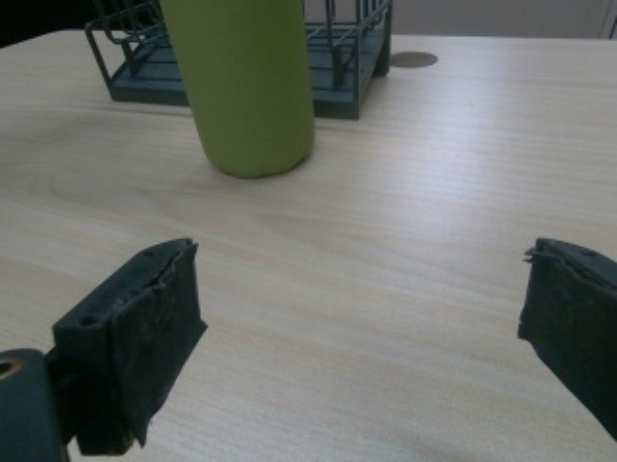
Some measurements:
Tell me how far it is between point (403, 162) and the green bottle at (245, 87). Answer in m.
0.101
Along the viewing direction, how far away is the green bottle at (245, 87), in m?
0.213
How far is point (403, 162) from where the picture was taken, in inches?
9.8
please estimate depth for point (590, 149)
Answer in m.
0.246
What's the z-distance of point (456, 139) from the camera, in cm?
26.8
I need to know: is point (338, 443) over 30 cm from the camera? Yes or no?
No
